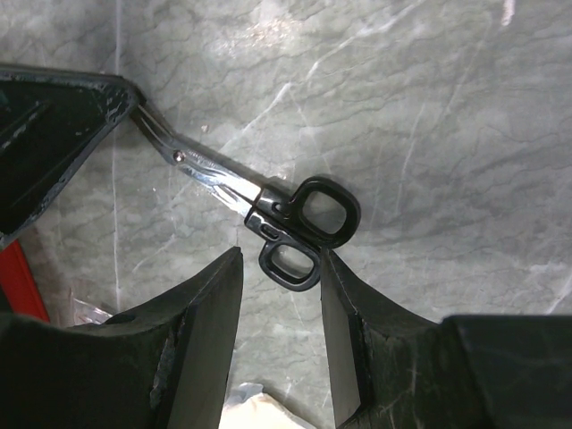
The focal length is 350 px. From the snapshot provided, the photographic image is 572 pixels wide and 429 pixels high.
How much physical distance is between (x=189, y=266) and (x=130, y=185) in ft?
0.18

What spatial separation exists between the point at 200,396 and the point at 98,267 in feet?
0.57

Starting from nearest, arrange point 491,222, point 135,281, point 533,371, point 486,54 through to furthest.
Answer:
1. point 533,371
2. point 486,54
3. point 491,222
4. point 135,281

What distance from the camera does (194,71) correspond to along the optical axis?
0.519ft

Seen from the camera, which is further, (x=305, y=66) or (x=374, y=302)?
(x=305, y=66)

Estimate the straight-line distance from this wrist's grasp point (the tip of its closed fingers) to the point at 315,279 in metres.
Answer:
0.04

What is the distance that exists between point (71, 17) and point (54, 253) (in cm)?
14.8

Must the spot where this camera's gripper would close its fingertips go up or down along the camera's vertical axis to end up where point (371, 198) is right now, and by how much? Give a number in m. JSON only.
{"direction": "up", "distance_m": 0.025}

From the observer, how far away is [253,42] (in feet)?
0.48

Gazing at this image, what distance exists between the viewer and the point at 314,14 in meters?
0.14

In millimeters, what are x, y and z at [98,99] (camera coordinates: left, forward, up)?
(83, 149, 48)

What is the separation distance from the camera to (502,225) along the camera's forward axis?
0.15 m

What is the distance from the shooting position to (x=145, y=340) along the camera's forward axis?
0.181 feet

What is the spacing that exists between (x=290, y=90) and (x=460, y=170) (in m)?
0.08

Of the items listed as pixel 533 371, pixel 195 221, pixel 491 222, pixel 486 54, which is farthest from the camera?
pixel 195 221

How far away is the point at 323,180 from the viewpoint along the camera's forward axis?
0.16 m

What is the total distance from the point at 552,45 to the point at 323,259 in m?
0.11

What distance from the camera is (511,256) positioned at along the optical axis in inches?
6.12

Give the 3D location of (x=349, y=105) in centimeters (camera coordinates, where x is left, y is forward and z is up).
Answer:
(-2.4, 14.8, 4.5)

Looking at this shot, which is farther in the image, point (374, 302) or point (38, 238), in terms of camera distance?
point (38, 238)

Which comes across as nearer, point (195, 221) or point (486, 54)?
point (486, 54)

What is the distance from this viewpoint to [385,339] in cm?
4.8

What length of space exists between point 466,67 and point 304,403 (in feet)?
0.70

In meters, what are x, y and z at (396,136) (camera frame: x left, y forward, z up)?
(-0.044, 0.148, 0.032)

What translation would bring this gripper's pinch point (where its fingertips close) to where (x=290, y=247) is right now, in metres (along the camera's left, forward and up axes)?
(-0.004, 0.034, 0.001)

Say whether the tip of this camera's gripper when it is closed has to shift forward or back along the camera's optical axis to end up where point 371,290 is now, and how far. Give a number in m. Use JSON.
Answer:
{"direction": "back", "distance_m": 0.052}

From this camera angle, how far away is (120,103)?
0.16 metres
